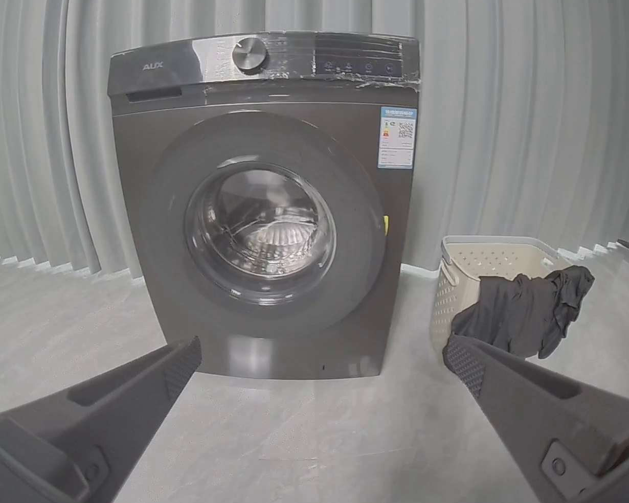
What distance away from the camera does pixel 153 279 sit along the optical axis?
0.57m

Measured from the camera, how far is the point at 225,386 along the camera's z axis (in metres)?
0.72

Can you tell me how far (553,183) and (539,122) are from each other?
0.36m

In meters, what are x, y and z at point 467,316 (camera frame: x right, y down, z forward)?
(0.365, 0.167, 0.591)

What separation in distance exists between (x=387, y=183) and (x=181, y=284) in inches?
18.72

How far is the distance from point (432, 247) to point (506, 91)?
31.11 inches

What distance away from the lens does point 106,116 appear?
0.81 meters

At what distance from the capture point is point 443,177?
1005 mm

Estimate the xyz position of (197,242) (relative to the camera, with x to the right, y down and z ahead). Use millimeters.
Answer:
(-250, -14, 545)

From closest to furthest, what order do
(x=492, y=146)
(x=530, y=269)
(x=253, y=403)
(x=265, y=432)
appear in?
(x=265, y=432) < (x=253, y=403) < (x=530, y=269) < (x=492, y=146)

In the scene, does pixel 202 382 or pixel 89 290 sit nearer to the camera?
pixel 202 382

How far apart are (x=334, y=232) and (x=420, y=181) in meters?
0.75

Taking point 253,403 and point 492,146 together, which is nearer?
point 253,403

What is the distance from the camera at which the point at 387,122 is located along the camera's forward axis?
0.42 metres

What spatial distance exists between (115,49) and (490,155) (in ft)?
5.29

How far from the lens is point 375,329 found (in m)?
0.64

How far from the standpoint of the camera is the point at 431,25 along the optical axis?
75.4 cm

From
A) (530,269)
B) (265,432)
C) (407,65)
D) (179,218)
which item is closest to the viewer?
(407,65)

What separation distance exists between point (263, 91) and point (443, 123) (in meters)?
0.83

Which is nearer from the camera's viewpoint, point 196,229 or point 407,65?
point 407,65

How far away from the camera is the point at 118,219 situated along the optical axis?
3.323 feet

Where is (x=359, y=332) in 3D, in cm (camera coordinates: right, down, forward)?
(10.8, 19.9, 64.1)

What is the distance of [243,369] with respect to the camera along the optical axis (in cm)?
71.1
